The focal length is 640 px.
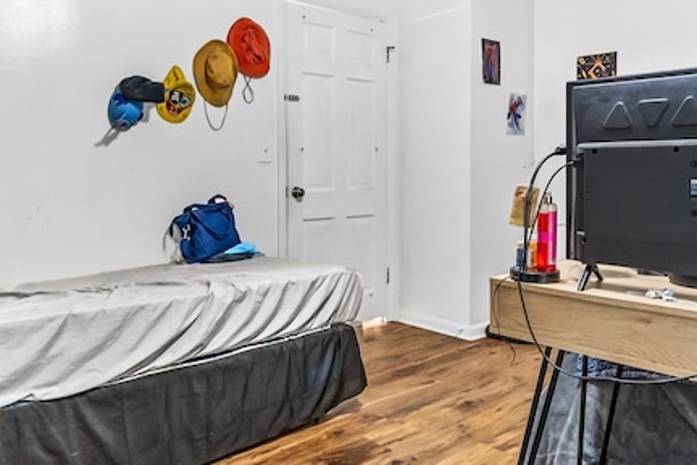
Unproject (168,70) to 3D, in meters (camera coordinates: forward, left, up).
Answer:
(3.33, 0.93, 0.84)

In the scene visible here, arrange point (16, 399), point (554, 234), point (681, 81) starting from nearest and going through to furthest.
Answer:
point (681, 81) → point (554, 234) → point (16, 399)

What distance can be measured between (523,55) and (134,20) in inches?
101

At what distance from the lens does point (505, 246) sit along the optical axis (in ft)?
14.3

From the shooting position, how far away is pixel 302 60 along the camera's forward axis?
3868mm

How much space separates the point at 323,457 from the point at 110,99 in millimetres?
1945

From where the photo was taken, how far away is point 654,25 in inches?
151

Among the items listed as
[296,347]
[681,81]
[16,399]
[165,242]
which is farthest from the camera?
[165,242]

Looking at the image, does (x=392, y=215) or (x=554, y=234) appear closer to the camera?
(x=554, y=234)

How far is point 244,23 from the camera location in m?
3.56

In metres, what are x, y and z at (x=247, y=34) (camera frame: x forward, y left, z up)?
(3.57, 0.56, 1.11)

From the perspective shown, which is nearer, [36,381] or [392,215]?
[36,381]

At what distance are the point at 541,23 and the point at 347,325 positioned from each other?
2.74 m

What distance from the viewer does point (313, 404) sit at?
2748 mm

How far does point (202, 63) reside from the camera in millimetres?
3420

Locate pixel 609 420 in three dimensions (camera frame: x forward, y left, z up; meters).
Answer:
(1.97, -0.80, -0.57)

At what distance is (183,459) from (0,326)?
789mm

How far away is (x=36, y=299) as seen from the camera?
7.33ft

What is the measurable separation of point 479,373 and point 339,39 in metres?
2.20

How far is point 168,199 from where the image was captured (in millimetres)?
3375

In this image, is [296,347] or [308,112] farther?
[308,112]

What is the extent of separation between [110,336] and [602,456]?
165cm

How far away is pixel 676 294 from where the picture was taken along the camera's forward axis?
138 centimetres
